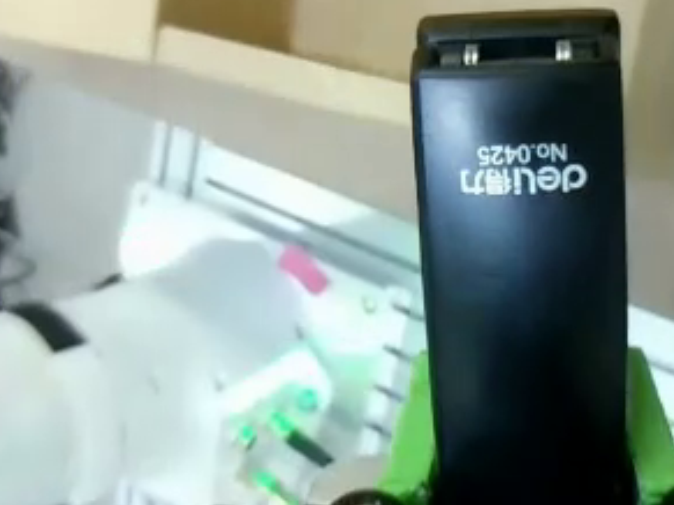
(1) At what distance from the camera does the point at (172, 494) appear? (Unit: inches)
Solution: 21.8 in
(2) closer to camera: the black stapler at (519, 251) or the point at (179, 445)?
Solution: The black stapler at (519, 251)
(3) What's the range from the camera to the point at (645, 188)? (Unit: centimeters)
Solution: 29.5 cm
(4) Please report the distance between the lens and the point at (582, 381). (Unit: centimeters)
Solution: 11.0 cm
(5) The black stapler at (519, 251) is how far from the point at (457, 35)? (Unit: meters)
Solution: 0.029 m
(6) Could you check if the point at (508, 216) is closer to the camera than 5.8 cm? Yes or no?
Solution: No
